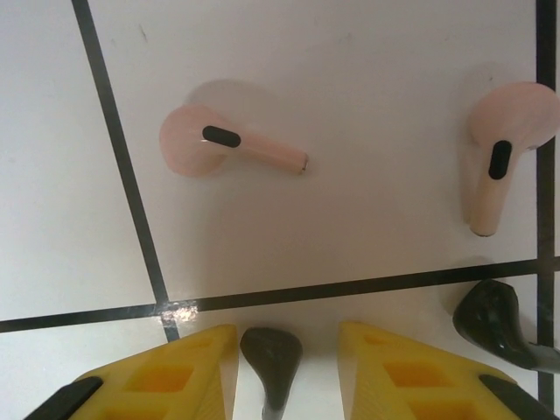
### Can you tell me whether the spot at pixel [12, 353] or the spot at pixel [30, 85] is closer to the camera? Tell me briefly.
The spot at pixel [30, 85], I think.

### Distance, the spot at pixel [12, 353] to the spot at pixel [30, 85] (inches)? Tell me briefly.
Best guess: 3.2 inches.

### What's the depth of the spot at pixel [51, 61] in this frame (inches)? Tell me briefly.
3.3 inches from the camera.

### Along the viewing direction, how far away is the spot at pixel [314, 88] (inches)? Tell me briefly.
Close to 3.1 inches.

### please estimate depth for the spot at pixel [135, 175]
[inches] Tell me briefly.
About 3.5 inches.

